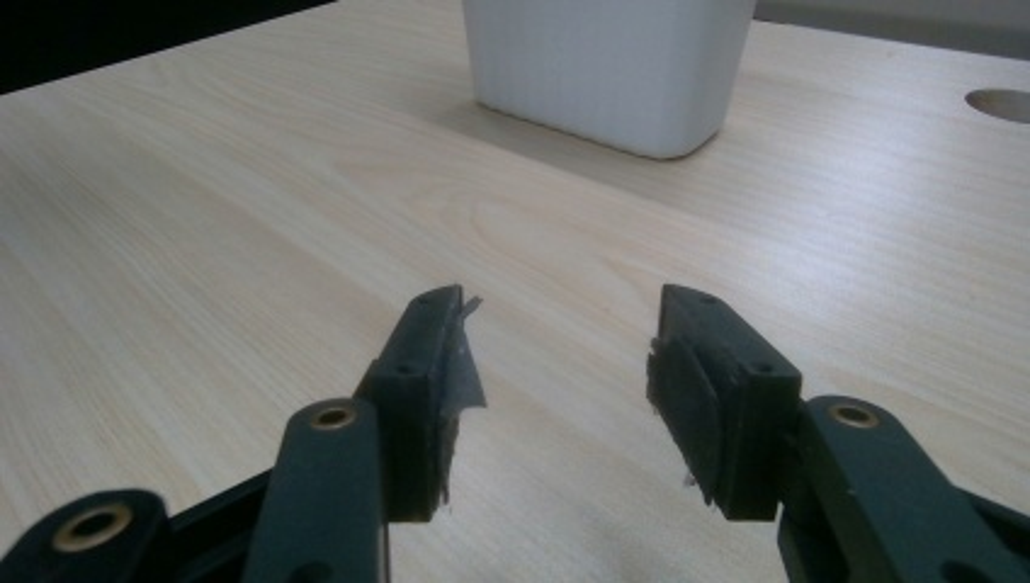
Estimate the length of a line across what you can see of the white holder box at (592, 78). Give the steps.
Actual size ≈ 13.9 cm
Edges: (474, 78), (734, 78)
Size in the image = 734 − 474 = 260 px
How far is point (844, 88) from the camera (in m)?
0.32
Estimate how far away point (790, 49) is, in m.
0.37
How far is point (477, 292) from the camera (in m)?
0.20
